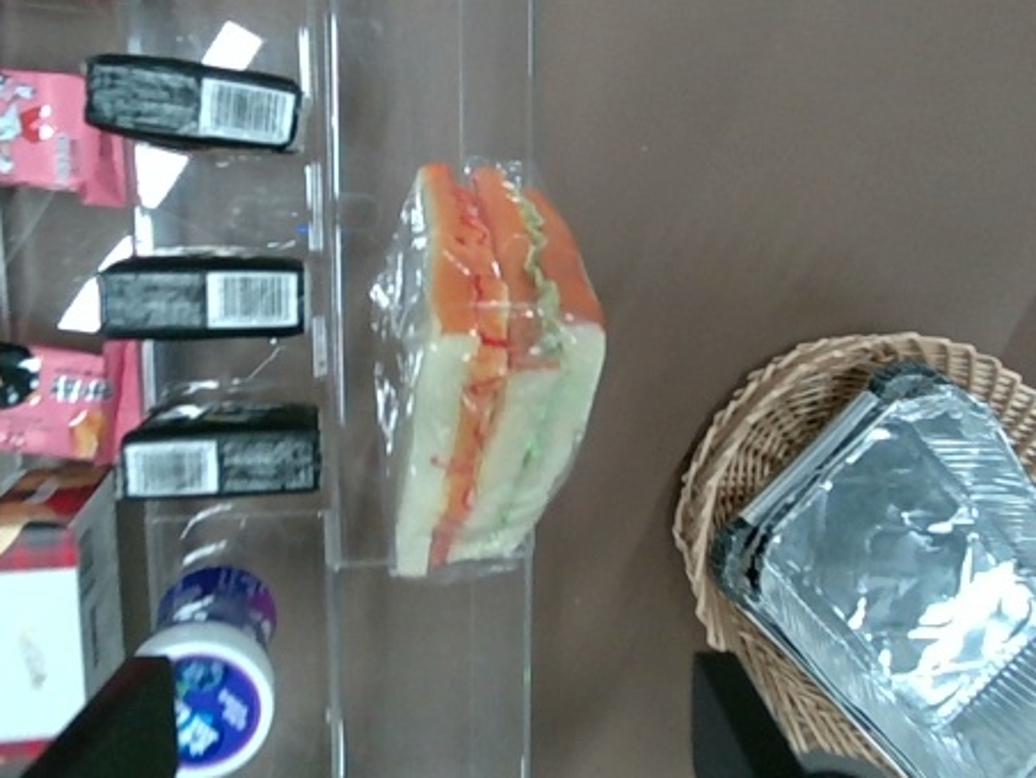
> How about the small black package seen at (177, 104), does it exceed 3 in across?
no
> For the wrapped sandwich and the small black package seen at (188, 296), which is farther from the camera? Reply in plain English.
That would be the small black package.
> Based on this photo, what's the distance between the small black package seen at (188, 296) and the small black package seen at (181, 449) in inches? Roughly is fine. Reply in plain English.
Roughly 2 in.
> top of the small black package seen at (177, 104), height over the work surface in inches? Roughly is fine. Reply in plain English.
It reaches 6 in.
